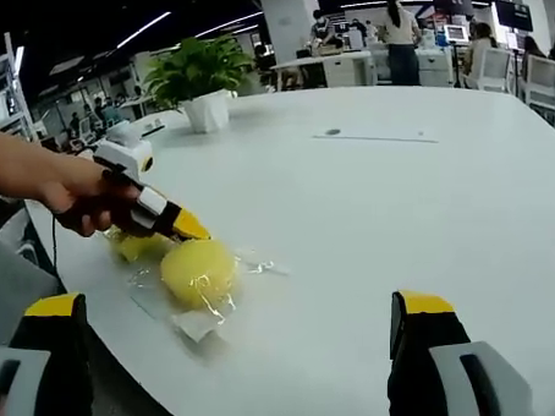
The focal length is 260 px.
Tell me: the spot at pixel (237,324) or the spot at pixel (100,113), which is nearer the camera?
The spot at pixel (237,324) is the nearer one.
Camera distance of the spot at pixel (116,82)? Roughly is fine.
4.90 meters or so.
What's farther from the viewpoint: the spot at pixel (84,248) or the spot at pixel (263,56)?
the spot at pixel (263,56)
